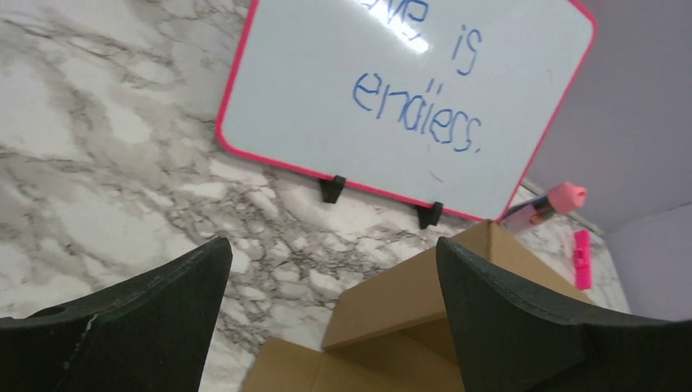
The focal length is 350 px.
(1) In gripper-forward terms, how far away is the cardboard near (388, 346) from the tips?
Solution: 3.5 centimetres
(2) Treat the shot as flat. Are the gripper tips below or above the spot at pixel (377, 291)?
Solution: Above
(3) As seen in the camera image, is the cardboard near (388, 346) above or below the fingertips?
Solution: Below
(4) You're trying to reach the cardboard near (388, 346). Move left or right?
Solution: Right
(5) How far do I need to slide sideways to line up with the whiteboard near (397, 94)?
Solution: Right: 6.1 centimetres
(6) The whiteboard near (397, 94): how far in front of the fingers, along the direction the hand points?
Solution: 24.9 centimetres
